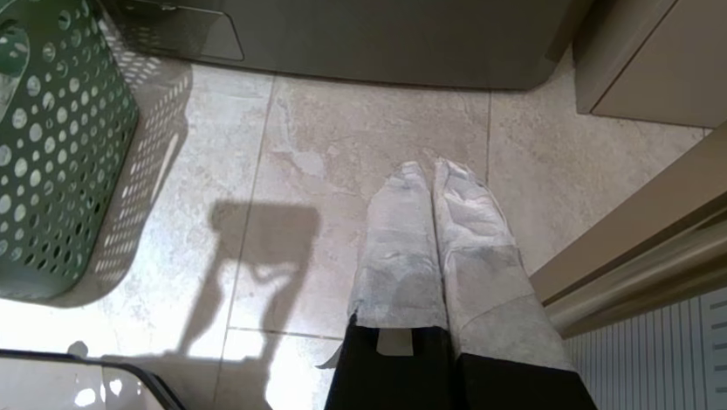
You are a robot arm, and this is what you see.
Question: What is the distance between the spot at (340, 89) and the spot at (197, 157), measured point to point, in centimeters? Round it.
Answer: That's roughly 22 cm.

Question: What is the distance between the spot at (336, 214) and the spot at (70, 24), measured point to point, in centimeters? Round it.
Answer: That's roughly 37 cm.

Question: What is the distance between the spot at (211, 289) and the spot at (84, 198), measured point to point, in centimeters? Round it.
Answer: That's roughly 19 cm.

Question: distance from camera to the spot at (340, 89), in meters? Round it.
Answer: Estimated at 0.81 m.

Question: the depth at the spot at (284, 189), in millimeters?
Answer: 767 mm.

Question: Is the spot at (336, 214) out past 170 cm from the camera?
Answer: No.

